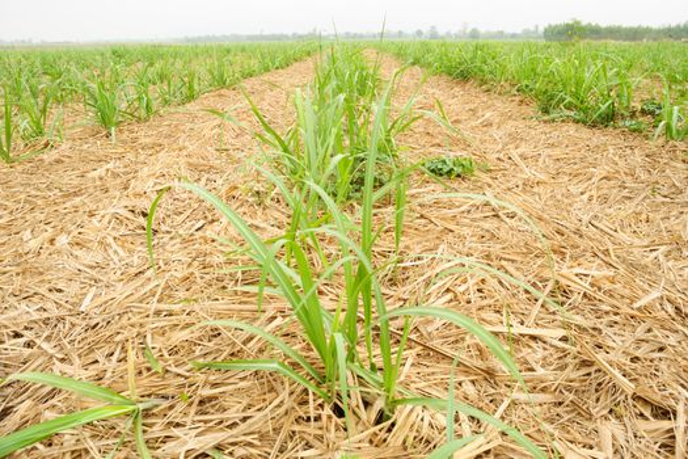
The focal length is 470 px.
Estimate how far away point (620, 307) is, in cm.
229.2
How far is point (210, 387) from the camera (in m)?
2.212
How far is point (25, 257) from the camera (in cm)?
237.1
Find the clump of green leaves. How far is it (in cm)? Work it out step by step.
Position in the image: (450, 167)
Endpoints: (423, 165), (475, 167)
Apparent size = sqrt((475 - 423)^2 + (167 - 165)^2) = 52 px
Actual size: about 28.0 cm
Depth = focal length * actual size / apparent size = 470 * 28.0 / 52 = 253.1 cm
